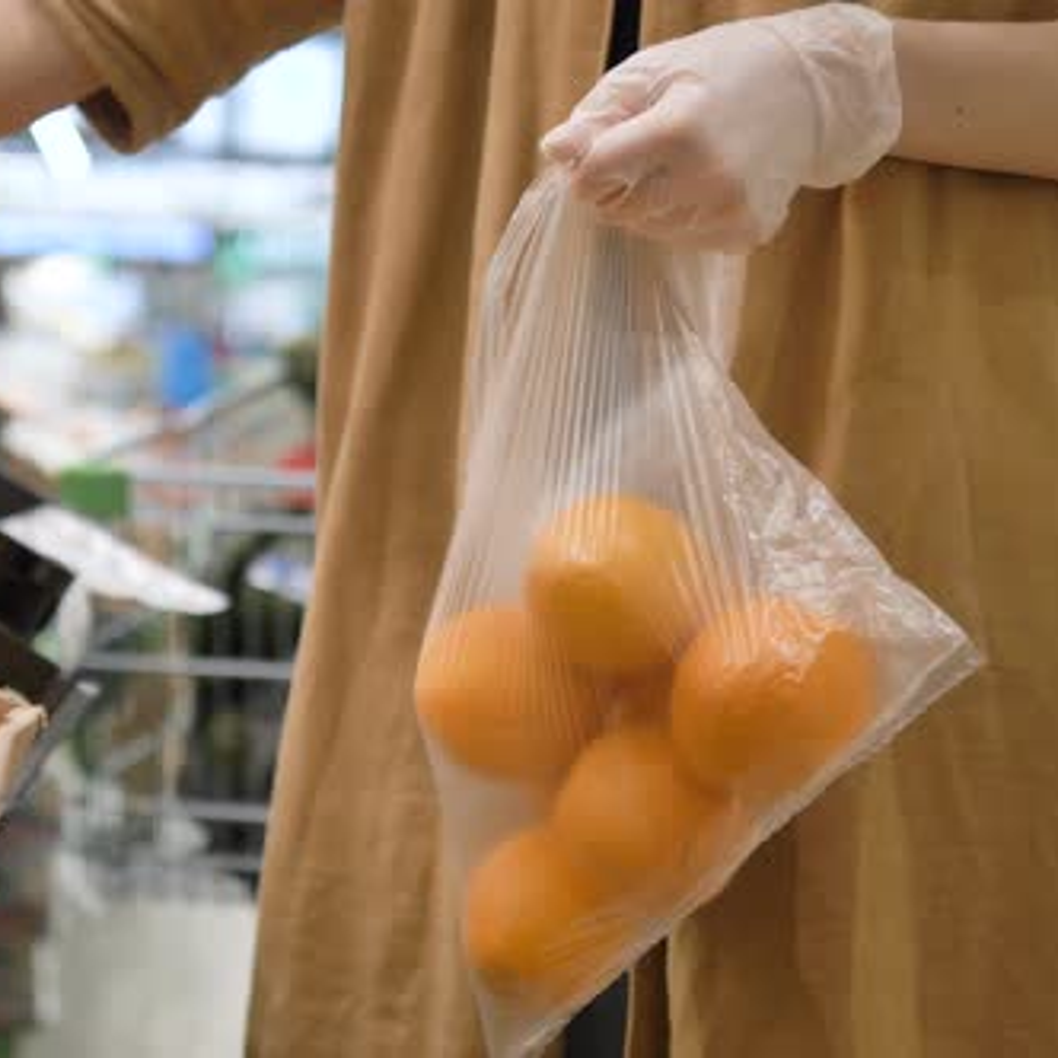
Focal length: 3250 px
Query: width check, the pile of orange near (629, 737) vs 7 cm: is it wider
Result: Yep.
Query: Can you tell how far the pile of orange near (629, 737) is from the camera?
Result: Approx. 1.241 m.
